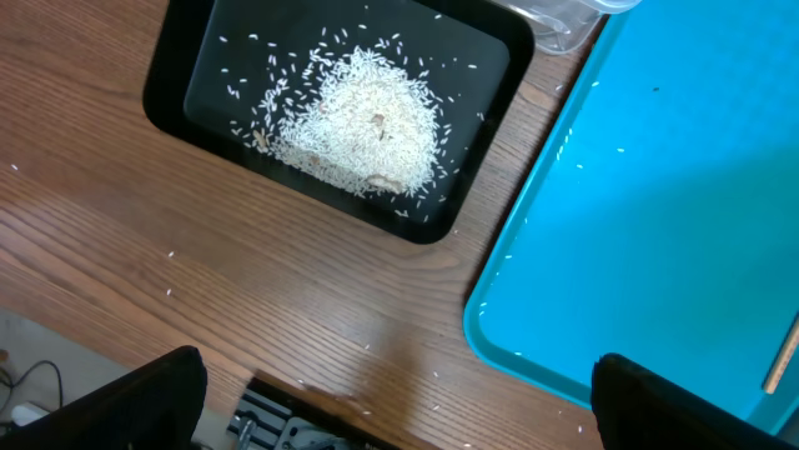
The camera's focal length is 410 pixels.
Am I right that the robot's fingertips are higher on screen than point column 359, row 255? No.
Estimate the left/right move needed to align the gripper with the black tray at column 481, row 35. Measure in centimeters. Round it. 6 centimeters right to line up with the black tray at column 481, row 35.
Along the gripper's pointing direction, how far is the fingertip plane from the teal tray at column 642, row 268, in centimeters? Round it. Something like 23 centimeters.
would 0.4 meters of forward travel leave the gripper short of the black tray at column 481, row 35 No
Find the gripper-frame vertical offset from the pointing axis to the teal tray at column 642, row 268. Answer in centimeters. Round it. The up/down move of the end effector in its own frame that lines it up with the teal tray at column 642, row 268 is 12 centimeters down.
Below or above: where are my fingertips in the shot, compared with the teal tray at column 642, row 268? The fingertips appear below the teal tray at column 642, row 268 in the shot.
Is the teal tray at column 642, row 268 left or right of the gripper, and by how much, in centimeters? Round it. From here, 21 centimeters right.
